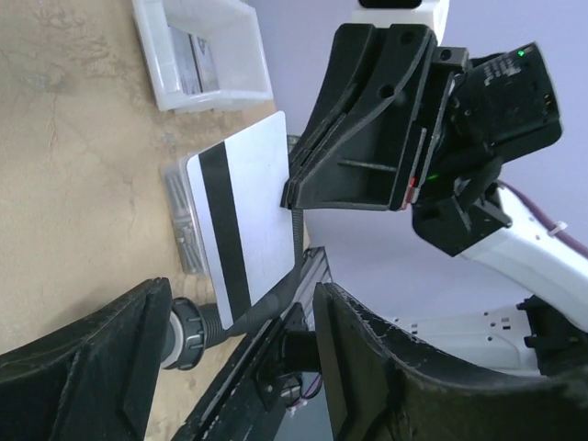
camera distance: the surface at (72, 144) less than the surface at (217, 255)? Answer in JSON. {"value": false}
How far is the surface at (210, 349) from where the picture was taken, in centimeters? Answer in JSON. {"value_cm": 47.1}
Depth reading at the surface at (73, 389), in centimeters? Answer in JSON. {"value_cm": 6.7}
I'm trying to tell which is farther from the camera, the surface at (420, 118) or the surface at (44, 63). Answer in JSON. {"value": "surface at (44, 63)"}
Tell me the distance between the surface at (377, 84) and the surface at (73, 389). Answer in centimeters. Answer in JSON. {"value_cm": 19.4}
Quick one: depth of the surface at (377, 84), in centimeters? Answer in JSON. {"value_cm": 21.0}
